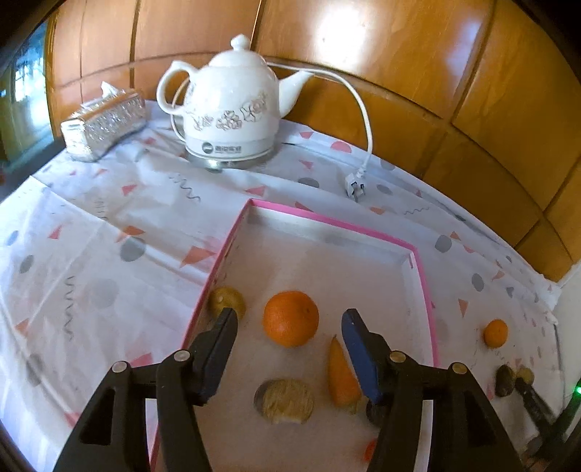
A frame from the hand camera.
What's the camera's distance to the spot at (255, 341)?
[A] 7.1 centimeters [B] 14.8 centimeters
B
Is the spot at (379, 283) in excess of 13 centimeters from the lens?
[A] No [B] Yes
B
Could you tell me how far apart the spot at (255, 341) and the spot at (185, 385) really are?
[A] 9.2 centimeters [B] 31.1 centimeters [C] 16.9 centimeters
A
Tell me the distance between the spot at (402, 152) and the spot at (332, 363).
[A] 173.4 centimeters [B] 81.3 centimeters [C] 38.2 centimeters
C
Estimate depth: the spot at (332, 363).
[A] 6.4 centimeters [B] 14.0 centimeters [C] 30.4 centimeters
B
Which is nearer in depth, the spot at (185, 385) or the spot at (343, 151)?
[A] the spot at (185, 385) [B] the spot at (343, 151)
A
Between the spot at (220, 191) and the spot at (402, 152), which is further from where the shot was taken?
[A] the spot at (402, 152) [B] the spot at (220, 191)
A
